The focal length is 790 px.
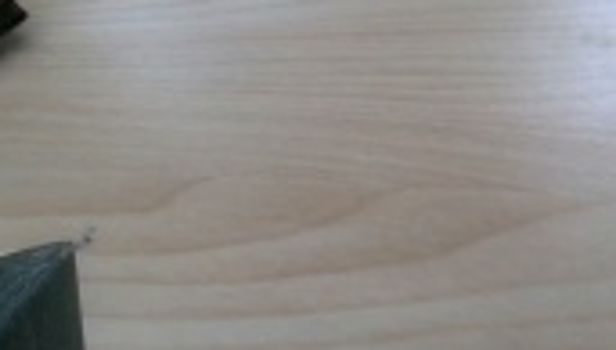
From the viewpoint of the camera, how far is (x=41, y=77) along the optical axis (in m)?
0.268

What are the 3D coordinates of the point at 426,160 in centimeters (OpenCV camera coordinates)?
(3.1, -0.3, 20.7)

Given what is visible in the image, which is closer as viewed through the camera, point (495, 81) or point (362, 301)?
point (362, 301)

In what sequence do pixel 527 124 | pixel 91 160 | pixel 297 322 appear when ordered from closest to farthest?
pixel 297 322, pixel 527 124, pixel 91 160

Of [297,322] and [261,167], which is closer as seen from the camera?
[297,322]

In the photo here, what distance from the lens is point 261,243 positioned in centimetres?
19.8

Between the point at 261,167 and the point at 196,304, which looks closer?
the point at 196,304

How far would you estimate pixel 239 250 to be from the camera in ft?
0.648

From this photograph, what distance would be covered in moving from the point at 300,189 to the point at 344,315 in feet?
0.139

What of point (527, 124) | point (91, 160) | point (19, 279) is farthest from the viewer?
point (91, 160)

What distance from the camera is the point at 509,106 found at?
215 millimetres

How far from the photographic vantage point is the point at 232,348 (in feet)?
0.584

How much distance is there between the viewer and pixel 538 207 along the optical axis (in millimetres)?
189

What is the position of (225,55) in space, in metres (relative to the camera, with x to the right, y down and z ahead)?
(-0.026, -0.038, 0.256)

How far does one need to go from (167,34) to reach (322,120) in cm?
7.6

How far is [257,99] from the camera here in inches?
9.36

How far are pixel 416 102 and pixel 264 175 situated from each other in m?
0.048

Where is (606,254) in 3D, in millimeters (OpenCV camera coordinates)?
(68, 18, 176)

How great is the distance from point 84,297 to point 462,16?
0.461 ft

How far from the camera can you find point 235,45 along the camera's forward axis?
259 mm

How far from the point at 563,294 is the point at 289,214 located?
2.80 inches

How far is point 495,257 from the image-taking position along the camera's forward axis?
0.594 feet
